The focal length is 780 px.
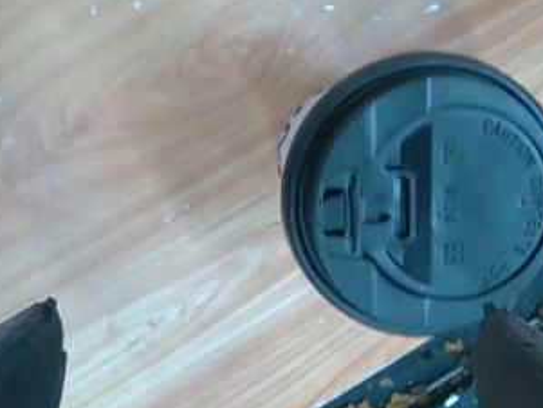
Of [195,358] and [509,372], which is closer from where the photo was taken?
[509,372]

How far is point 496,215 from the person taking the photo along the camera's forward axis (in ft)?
0.78

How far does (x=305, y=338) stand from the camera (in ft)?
1.21

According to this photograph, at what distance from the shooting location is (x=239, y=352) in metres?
0.36

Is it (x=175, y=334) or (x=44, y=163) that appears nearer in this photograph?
(x=44, y=163)

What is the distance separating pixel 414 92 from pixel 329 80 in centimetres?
12.3

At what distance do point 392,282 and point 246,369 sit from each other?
148 mm

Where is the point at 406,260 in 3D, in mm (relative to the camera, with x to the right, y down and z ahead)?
(41, 17, 237)

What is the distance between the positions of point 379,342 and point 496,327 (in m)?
0.24

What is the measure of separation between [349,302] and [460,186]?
0.160ft

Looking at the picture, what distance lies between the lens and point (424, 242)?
0.24 m

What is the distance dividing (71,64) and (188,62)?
49mm

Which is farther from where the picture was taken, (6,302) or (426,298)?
(6,302)

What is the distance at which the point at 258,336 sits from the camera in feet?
1.20

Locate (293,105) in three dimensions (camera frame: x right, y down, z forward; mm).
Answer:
(9, -43, 347)

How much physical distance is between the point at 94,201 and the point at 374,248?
0.15 meters

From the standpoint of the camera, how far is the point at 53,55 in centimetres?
32.6

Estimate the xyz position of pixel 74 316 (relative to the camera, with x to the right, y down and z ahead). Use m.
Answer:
(-0.088, 0.051, 0.348)

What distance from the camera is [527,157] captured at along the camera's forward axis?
0.23 metres

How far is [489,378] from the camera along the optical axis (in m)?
0.14

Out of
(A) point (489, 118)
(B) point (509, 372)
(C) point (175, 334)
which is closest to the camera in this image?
(B) point (509, 372)

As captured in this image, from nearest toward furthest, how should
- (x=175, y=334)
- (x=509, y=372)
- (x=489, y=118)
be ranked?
(x=509, y=372) < (x=489, y=118) < (x=175, y=334)

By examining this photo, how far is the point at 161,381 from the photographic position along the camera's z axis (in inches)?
14.20
